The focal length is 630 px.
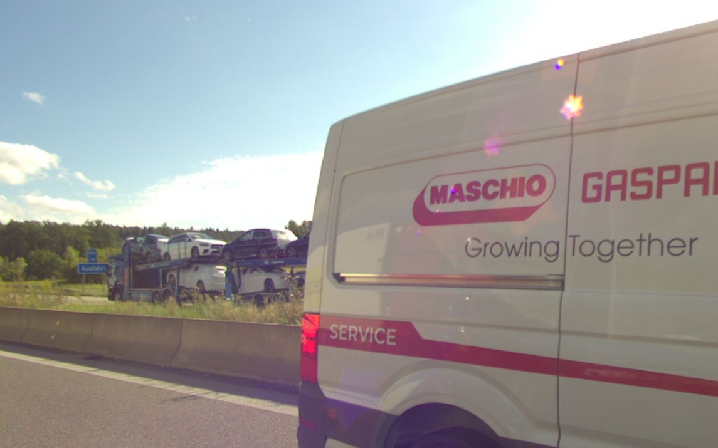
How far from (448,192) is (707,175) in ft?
4.05

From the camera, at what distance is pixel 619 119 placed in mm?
2763

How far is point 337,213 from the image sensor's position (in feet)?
12.5

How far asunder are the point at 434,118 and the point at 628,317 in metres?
1.48

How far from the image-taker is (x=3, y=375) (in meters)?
10.4

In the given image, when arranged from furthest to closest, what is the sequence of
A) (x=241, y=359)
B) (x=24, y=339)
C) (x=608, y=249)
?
(x=24, y=339)
(x=241, y=359)
(x=608, y=249)

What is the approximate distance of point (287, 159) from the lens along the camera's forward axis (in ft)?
13.9

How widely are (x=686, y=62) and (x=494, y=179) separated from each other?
0.96 m

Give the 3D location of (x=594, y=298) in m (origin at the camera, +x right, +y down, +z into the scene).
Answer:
(1.03, 0.32, 2.69)

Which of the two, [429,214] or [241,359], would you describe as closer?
[429,214]

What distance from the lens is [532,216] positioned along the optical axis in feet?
9.73

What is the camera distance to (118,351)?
1235cm

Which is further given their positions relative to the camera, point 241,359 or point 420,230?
point 241,359

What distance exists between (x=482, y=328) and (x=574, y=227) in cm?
63

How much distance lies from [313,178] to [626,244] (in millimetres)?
2044

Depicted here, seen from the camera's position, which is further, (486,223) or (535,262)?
(486,223)

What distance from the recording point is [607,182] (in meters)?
2.76

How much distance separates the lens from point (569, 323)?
2.72 m

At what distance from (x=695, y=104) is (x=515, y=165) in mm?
812

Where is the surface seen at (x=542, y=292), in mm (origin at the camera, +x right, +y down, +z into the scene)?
(851, 311, 2859)

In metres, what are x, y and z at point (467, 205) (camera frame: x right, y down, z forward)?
(0.56, -0.09, 3.22)

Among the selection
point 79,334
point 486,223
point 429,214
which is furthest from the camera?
point 79,334

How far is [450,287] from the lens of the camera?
3.21 meters
